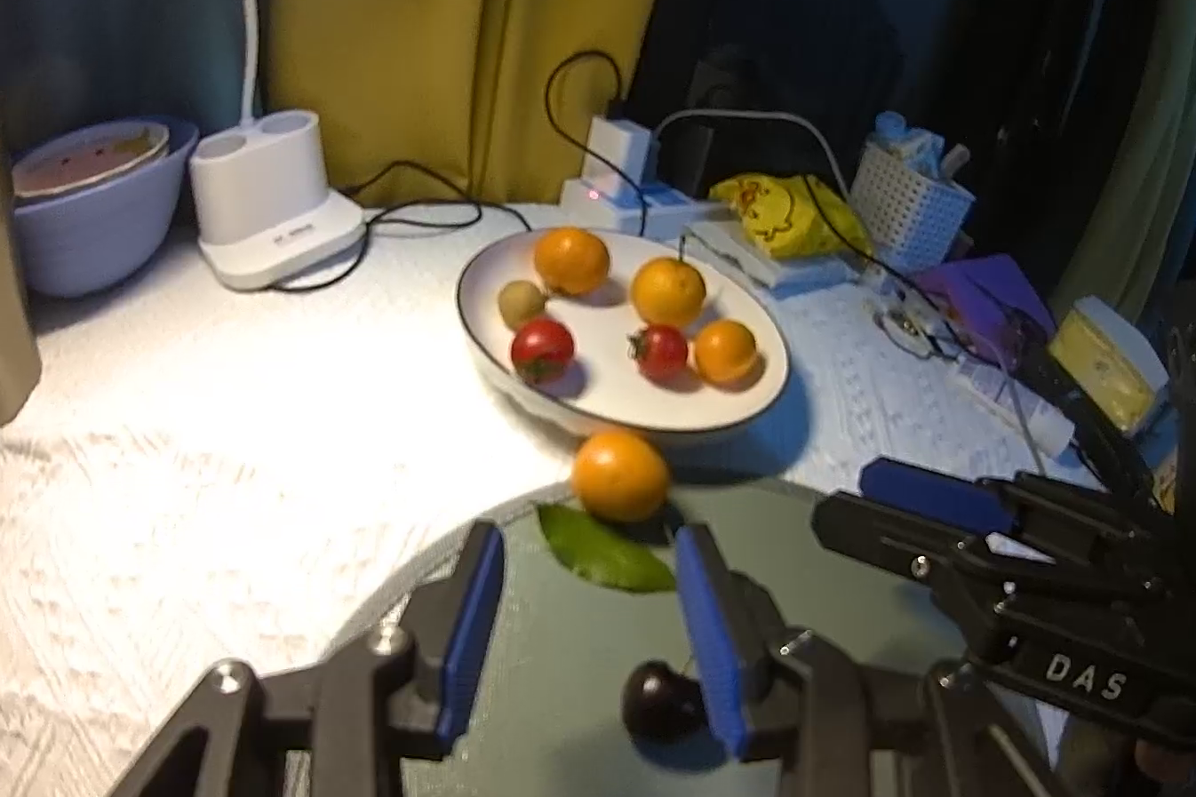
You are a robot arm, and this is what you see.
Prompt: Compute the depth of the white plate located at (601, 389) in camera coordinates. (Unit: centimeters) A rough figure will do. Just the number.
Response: 26

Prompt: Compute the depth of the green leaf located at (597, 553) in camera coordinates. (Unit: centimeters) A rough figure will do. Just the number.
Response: 20

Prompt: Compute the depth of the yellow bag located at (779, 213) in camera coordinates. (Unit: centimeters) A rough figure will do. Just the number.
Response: 38

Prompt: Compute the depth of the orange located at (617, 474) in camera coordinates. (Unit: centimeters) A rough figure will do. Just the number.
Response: 20

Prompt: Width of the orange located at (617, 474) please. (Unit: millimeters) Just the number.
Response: 37

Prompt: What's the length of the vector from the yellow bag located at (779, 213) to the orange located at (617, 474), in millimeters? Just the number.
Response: 289

